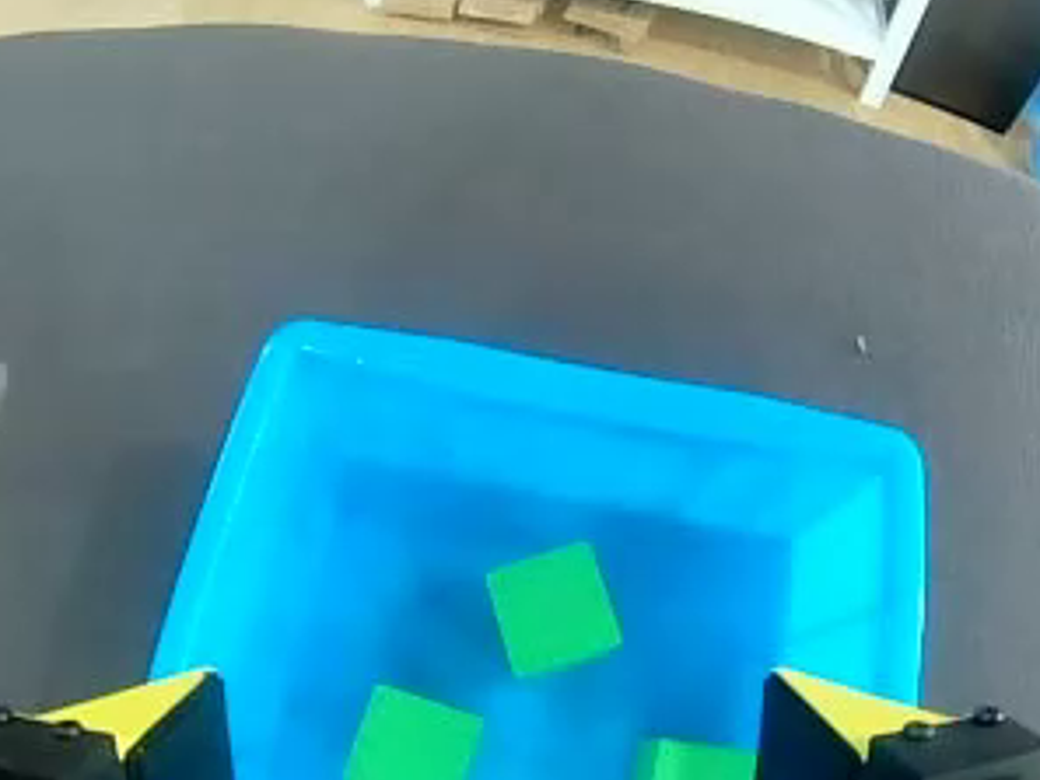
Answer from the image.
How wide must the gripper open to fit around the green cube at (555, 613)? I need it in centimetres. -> ~2.9 centimetres
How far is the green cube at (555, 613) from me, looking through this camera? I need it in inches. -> ~7.3 inches
